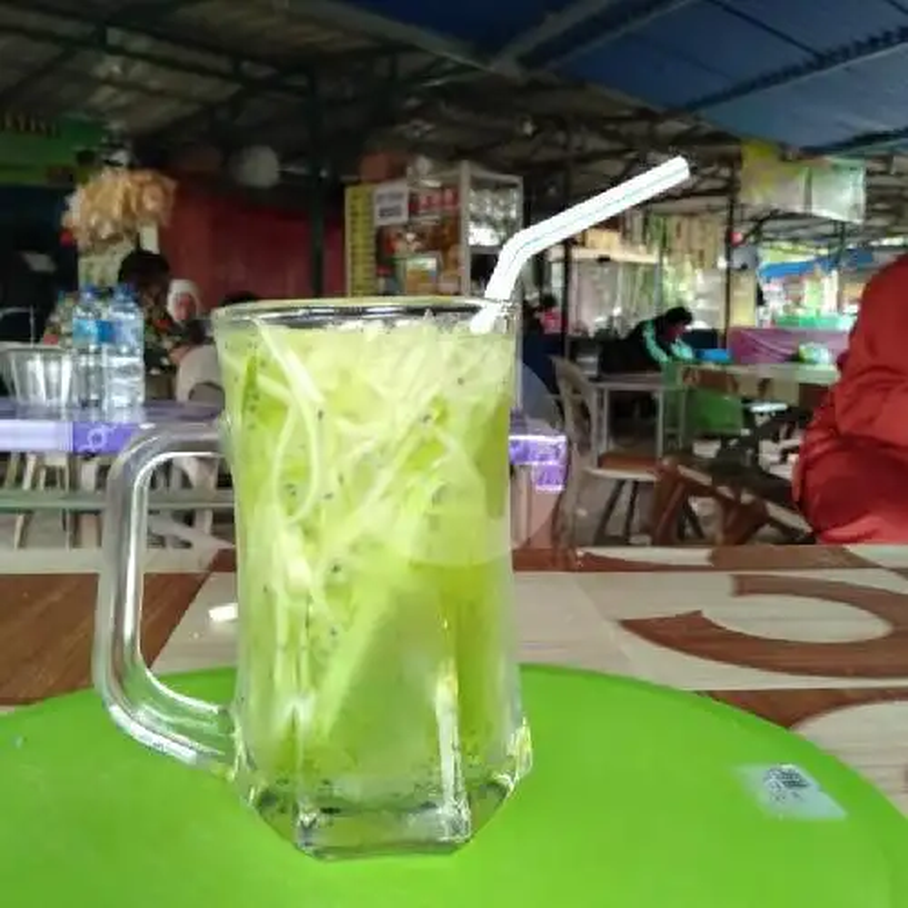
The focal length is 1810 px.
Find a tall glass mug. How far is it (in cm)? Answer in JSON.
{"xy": [345, 578], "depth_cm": 47.5}
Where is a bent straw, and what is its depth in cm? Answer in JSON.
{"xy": [574, 226], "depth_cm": 49.4}
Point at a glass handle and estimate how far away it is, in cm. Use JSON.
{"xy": [122, 614], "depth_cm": 48.3}
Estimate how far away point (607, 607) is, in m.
0.621
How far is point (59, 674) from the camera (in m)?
0.565
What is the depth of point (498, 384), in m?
0.486
